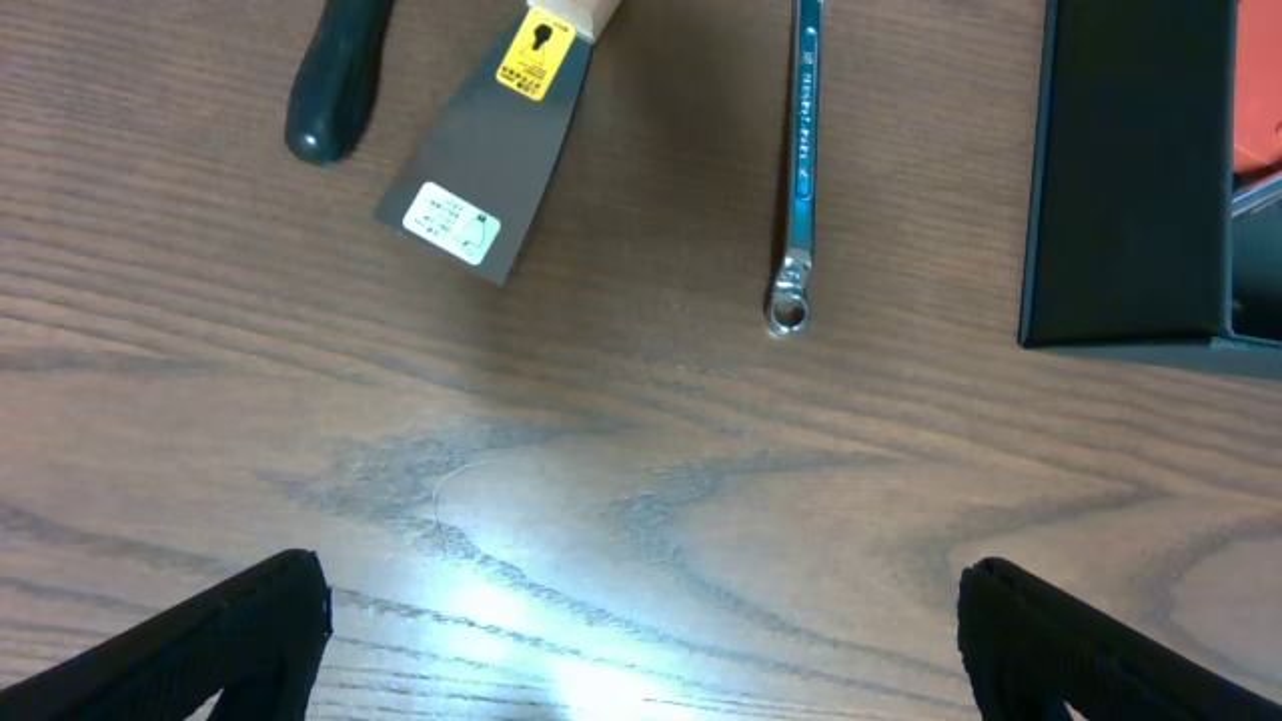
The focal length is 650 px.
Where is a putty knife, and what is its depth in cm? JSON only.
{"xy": [465, 197], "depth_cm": 22.6}
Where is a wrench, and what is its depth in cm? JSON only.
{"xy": [790, 307], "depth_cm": 24.2}
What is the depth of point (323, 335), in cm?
22.7
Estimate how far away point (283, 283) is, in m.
0.226
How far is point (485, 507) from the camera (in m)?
0.231
